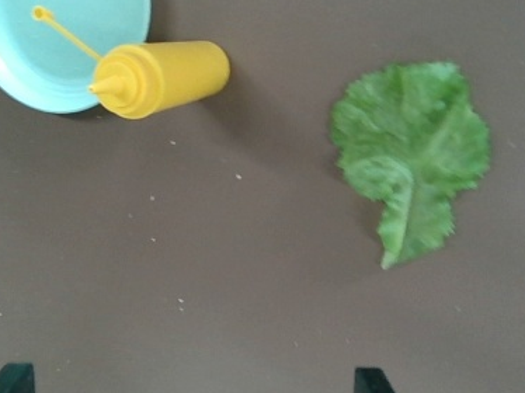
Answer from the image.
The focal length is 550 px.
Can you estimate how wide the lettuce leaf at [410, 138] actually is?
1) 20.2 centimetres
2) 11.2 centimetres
2
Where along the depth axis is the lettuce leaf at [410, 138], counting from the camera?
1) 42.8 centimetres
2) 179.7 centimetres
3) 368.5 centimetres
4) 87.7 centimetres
1
